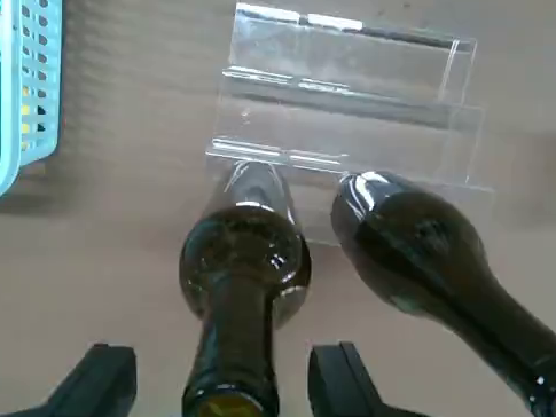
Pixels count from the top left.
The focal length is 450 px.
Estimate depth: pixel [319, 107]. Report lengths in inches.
22.3 inches
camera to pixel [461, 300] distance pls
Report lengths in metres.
0.226 metres
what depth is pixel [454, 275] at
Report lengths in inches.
9.6 inches
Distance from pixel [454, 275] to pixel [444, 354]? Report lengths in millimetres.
462 millimetres
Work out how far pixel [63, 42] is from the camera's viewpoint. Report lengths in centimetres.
53.4 centimetres
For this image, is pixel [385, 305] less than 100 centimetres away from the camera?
yes
